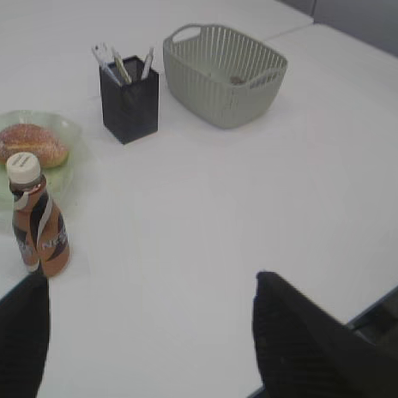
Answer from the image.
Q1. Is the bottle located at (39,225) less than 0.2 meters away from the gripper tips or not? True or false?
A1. false

